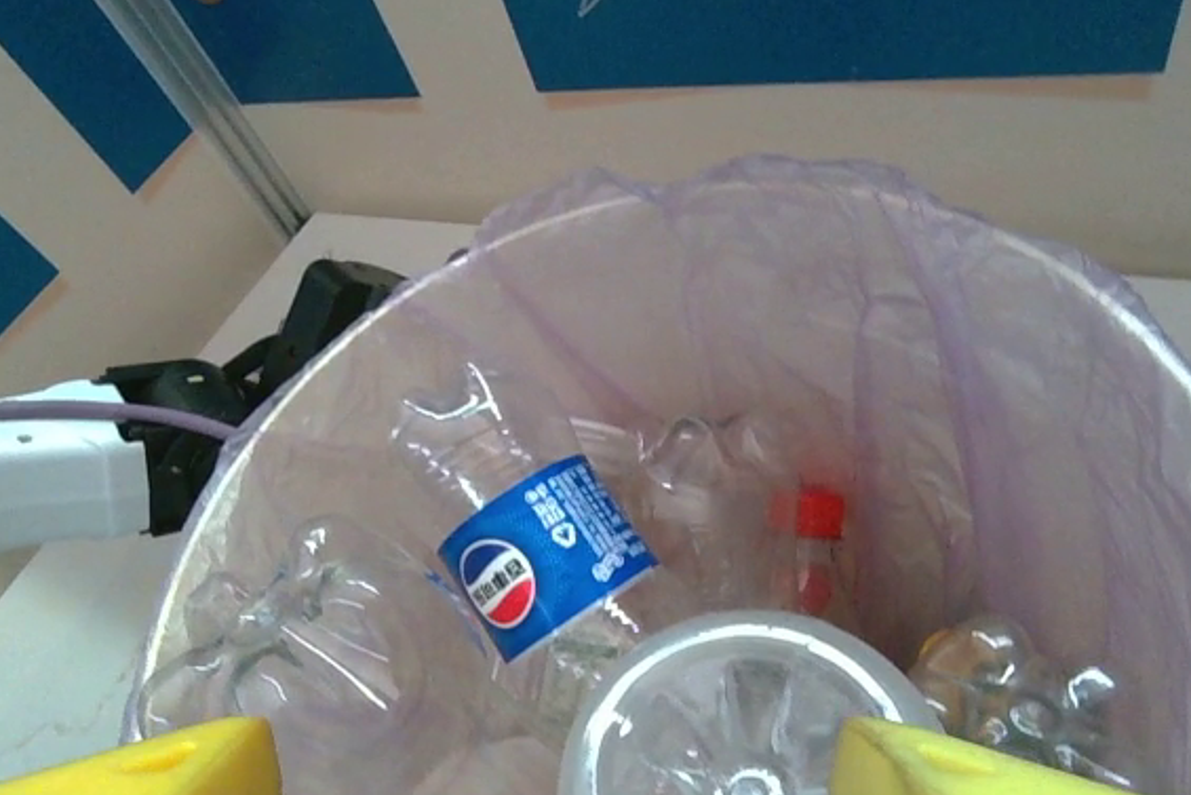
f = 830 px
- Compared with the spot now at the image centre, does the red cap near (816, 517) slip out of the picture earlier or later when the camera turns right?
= later
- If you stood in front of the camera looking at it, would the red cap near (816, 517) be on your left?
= yes
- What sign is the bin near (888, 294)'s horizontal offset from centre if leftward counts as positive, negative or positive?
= negative
